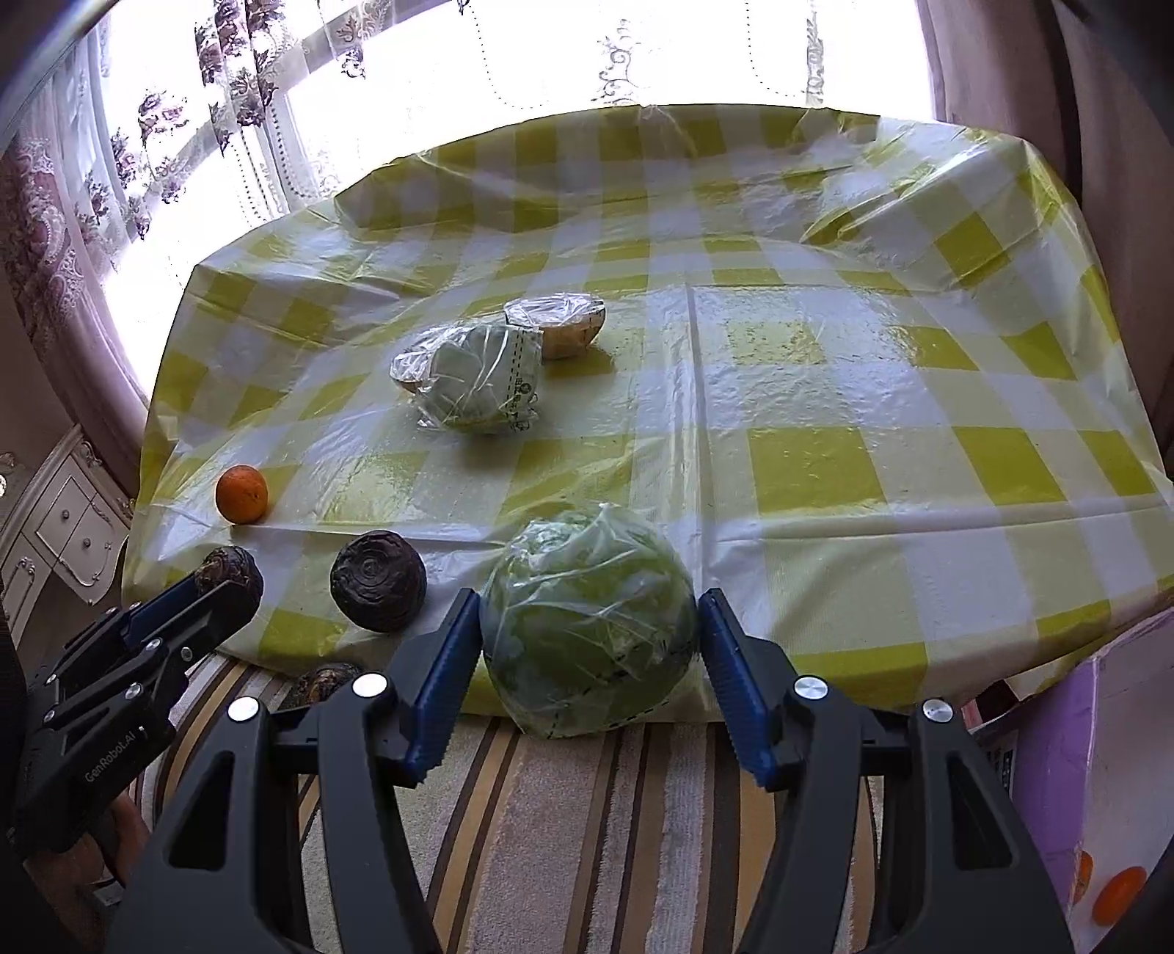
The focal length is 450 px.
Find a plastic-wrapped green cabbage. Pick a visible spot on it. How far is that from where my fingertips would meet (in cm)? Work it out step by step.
Where the fingertips would meet: pixel (594, 611), depth ≈ 12.9 cm
Plastic-wrapped green cabbage: pixel (588, 624), depth ≈ 9.4 cm
Forward = object depth − fingertip depth = 9.4 − 12.9 = -3.5 cm
Right of the fingertips ≈ -0.2 cm
Down from the fingertips ≈ -0.7 cm
Total distance = √(forward² + right² + down²) = √((-3.5)² + (-0.2)² + (-0.7)²) = 3.6 cm
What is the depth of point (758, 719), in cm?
7.1
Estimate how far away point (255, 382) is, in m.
0.362
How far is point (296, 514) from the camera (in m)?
0.229
